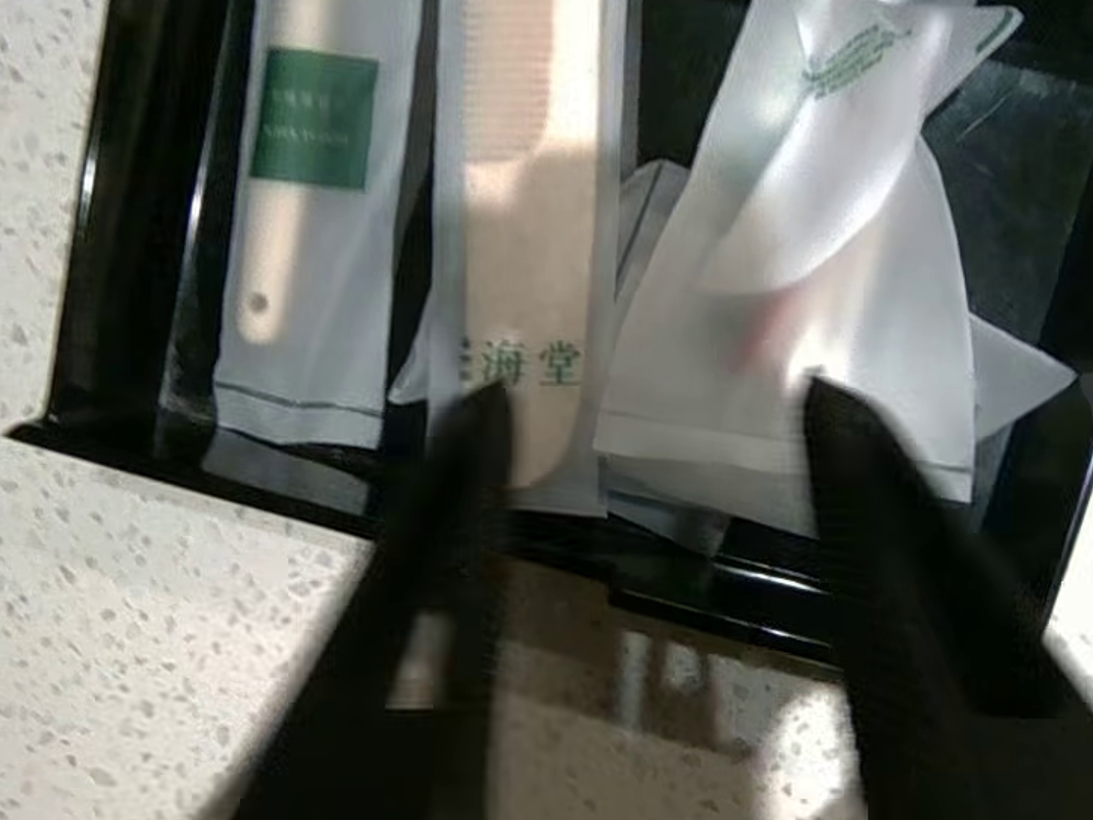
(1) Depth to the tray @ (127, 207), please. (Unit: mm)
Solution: 216 millimeters
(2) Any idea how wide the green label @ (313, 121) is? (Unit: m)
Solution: 0.025 meters
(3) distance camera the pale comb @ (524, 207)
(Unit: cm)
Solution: 19.9 centimeters
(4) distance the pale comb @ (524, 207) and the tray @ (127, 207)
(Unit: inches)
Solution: 3.6 inches
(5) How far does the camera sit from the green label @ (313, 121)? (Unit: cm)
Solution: 21.3 centimeters
